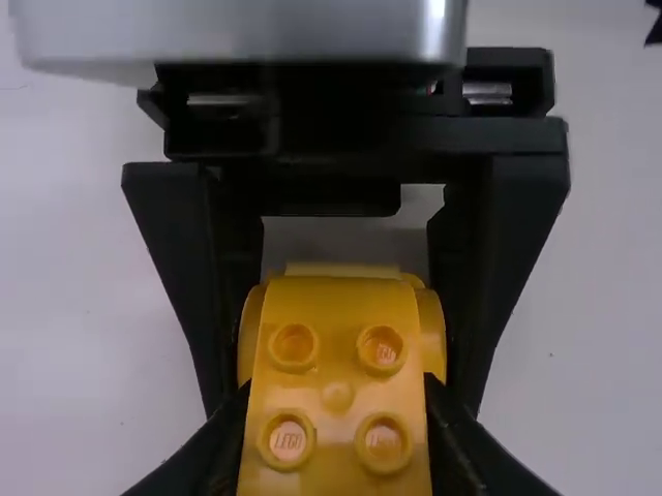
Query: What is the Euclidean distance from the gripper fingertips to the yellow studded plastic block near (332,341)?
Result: 18 millimeters in a straight line.
